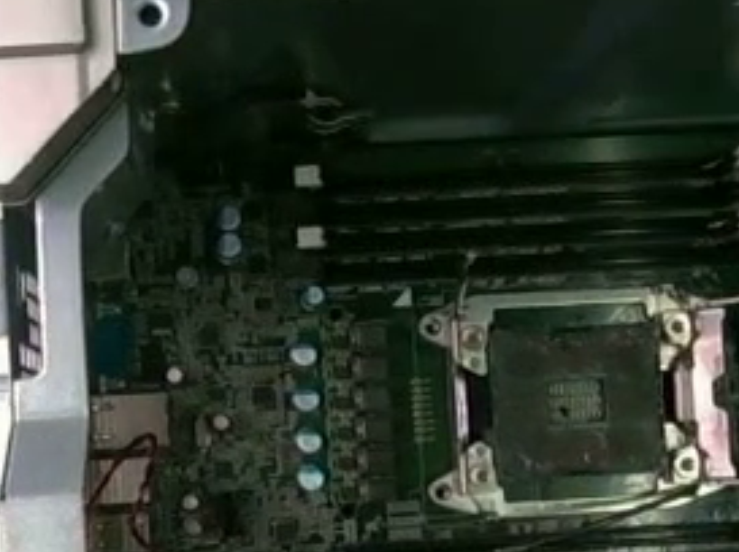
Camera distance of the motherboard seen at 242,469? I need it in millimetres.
353 millimetres
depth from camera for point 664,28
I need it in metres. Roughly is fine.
0.28 metres
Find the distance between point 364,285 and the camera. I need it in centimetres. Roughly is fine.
37 centimetres
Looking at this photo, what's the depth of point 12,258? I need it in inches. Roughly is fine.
9 inches
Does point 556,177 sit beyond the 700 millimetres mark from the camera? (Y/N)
N
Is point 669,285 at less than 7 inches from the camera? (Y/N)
N
